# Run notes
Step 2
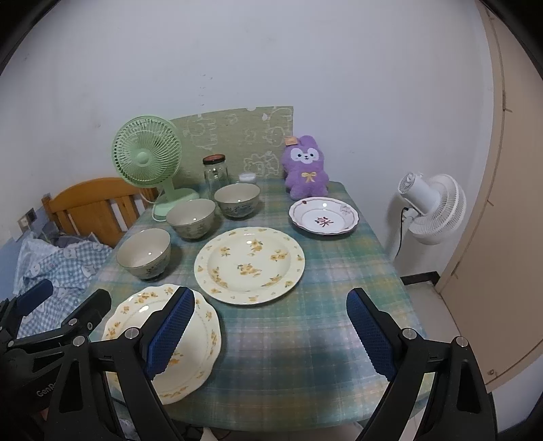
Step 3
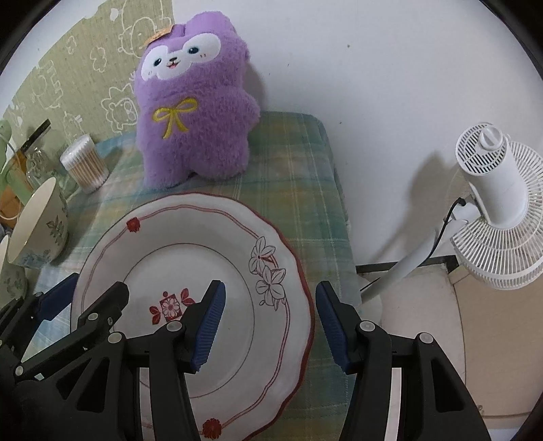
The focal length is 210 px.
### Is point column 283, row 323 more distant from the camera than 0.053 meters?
Yes

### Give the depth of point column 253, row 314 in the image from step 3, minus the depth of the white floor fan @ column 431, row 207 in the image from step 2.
-0.453 meters

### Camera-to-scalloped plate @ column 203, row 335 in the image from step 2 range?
~0.273 meters

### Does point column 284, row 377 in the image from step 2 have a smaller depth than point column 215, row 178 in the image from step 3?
No

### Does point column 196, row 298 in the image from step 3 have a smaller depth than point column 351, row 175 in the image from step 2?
Yes

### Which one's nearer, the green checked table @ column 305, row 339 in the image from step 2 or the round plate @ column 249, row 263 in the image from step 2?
The green checked table

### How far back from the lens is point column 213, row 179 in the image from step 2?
~0.591 meters

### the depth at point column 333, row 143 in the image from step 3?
~0.327 meters

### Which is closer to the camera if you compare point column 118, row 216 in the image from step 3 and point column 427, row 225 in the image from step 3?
Point column 118, row 216 in the image from step 3

